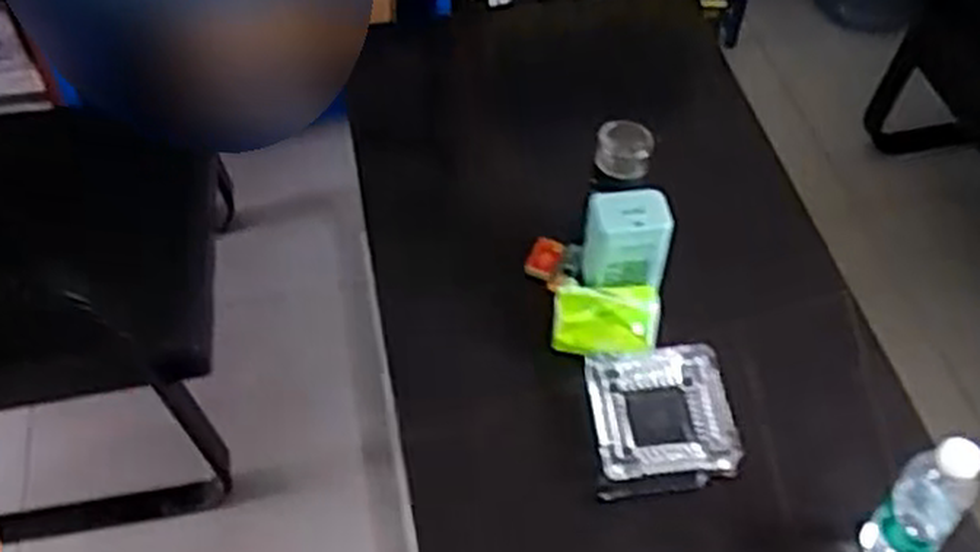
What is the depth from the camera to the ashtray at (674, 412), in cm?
114.2
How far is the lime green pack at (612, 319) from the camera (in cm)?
118.5
